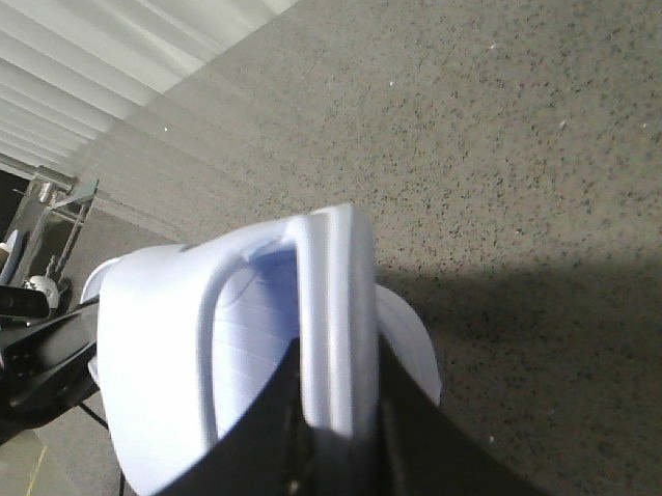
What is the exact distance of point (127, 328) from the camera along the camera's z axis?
145 millimetres

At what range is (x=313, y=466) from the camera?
0.277 ft

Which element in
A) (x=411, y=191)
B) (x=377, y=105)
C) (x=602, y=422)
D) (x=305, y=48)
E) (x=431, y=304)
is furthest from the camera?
(x=305, y=48)

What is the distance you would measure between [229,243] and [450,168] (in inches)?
9.33

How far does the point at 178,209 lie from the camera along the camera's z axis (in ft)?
2.284

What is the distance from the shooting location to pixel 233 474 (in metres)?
0.066

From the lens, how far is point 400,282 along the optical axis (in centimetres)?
33.3

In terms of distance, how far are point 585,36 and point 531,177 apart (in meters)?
0.092

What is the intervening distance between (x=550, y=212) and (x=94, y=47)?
0.879 meters

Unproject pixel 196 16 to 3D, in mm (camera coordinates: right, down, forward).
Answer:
(-196, -338, 742)

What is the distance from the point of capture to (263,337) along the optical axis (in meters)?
0.135

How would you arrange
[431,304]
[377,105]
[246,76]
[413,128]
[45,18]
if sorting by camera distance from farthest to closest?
[45,18], [246,76], [377,105], [413,128], [431,304]

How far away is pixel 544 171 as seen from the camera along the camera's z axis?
0.933 feet

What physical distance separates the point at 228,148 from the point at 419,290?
40.6 centimetres

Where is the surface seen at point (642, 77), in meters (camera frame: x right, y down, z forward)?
(0.159, -0.087, 0.262)

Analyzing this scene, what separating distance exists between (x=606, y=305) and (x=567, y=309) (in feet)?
0.058

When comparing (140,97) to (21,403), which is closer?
(21,403)

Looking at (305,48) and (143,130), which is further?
(143,130)

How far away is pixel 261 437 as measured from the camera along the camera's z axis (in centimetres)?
7.5

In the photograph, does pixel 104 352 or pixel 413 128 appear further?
pixel 413 128

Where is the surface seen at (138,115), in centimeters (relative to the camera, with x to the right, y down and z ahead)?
(-41.7, -28.7, 110.4)

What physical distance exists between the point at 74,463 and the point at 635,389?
639 millimetres

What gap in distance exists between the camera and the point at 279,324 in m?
0.136
